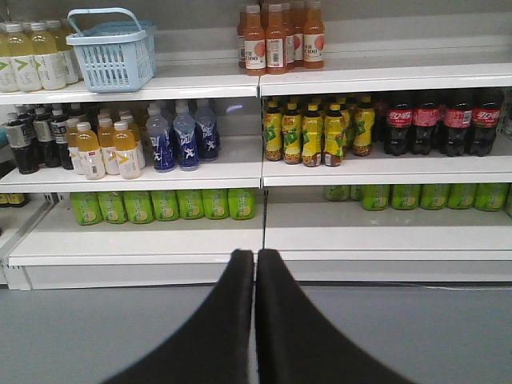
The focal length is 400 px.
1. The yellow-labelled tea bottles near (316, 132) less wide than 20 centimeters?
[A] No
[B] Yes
[B] Yes
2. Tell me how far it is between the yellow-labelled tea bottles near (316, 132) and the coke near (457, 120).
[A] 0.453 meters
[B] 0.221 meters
[A] 0.453 meters
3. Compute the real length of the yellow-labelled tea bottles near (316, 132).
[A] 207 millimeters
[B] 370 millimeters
[A] 207 millimeters
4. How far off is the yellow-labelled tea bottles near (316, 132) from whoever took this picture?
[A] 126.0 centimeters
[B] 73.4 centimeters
[A] 126.0 centimeters
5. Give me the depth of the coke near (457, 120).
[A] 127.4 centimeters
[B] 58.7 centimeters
[A] 127.4 centimeters
